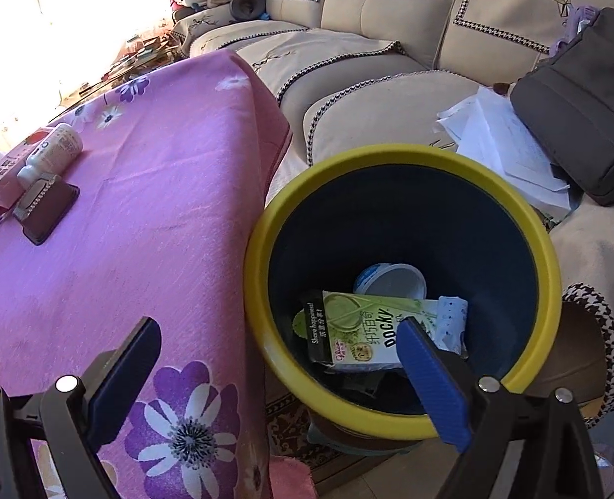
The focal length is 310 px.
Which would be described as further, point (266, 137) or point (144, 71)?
point (144, 71)

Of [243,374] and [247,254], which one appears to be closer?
[243,374]

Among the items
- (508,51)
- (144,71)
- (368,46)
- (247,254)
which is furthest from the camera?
(144,71)

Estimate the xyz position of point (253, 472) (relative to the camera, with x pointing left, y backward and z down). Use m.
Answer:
(0.027, -0.137, 0.127)

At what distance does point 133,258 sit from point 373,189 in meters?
0.21

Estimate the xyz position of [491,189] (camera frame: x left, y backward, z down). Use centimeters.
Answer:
(-16.0, -22.3, -4.9)

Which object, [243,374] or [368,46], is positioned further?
[368,46]

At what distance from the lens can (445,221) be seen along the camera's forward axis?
0.913 feet

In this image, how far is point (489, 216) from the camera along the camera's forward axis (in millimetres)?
235

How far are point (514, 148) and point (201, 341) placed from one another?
52.2 centimetres

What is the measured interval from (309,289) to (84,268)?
19.5 cm

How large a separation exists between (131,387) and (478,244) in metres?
0.29

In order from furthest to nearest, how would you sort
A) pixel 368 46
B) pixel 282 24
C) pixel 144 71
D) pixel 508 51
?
pixel 144 71 → pixel 282 24 → pixel 368 46 → pixel 508 51

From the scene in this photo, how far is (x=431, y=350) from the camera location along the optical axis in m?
0.09

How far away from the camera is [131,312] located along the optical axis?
14.5cm

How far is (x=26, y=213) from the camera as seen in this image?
18.1 centimetres

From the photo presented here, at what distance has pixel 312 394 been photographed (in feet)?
0.50

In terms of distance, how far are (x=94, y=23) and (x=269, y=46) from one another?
2055 millimetres

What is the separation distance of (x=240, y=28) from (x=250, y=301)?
1.75m

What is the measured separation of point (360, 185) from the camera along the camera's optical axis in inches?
10.68

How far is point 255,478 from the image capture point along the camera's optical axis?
13.5cm

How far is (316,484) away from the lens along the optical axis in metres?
0.61

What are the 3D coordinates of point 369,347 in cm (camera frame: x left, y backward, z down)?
(-5.5, -25.2, 8.5)
